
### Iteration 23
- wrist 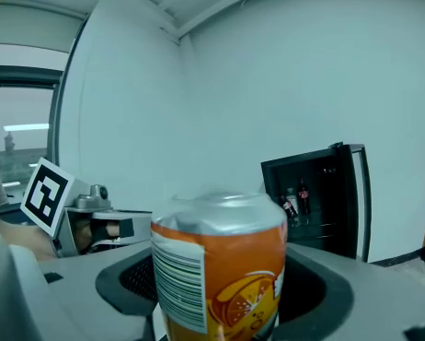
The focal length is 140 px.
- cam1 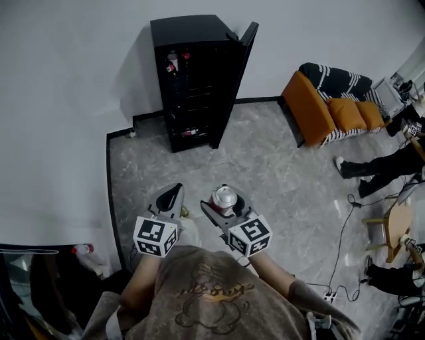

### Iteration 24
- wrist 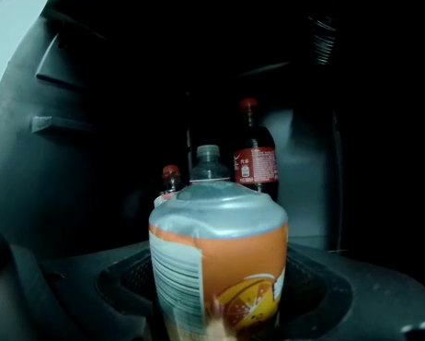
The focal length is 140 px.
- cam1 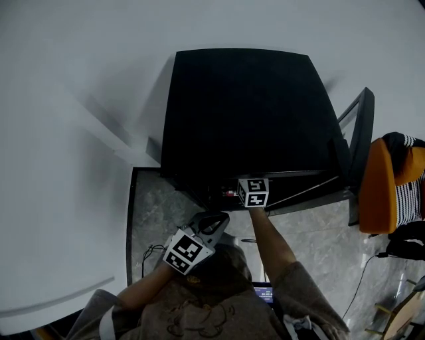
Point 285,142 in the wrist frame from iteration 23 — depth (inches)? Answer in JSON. {"value_in": 37.4}
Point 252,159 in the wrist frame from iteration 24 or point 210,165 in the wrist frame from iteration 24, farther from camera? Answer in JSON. {"value": "point 210,165 in the wrist frame from iteration 24"}
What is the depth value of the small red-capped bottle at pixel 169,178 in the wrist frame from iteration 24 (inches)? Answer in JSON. {"value_in": 8.7}
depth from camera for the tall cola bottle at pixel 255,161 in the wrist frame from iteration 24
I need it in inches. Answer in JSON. {"value_in": 6.8}
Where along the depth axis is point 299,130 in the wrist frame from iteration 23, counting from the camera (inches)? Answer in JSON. {"value_in": 35.1}
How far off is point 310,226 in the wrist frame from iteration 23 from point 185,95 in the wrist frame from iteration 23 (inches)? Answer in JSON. {"value_in": 58.9}
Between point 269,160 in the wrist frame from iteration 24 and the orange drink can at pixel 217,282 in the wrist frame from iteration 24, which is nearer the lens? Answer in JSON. {"value": "orange drink can at pixel 217,282 in the wrist frame from iteration 24"}
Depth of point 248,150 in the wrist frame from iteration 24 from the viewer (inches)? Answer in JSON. {"value_in": 7.0}
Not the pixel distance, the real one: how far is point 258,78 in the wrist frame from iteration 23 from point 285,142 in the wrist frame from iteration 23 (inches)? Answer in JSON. {"value_in": 23.2}
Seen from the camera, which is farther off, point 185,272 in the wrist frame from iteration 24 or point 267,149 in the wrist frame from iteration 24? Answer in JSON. {"value": "point 267,149 in the wrist frame from iteration 24"}
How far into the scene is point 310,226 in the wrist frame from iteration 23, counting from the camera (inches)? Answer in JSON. {"value_in": 29.9}
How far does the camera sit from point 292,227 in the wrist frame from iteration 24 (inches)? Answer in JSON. {"value_in": 8.0}
